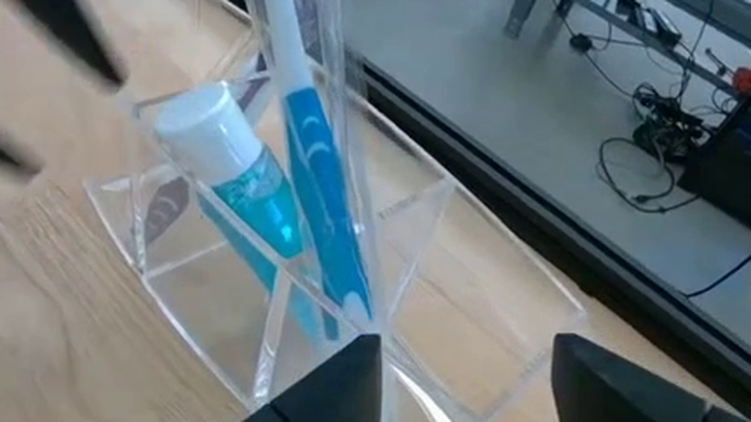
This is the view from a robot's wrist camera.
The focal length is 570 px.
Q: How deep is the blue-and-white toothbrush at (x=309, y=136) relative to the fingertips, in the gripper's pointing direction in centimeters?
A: 2.3 cm
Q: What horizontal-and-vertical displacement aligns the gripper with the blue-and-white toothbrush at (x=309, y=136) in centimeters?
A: left by 3.2 cm, up by 3.8 cm
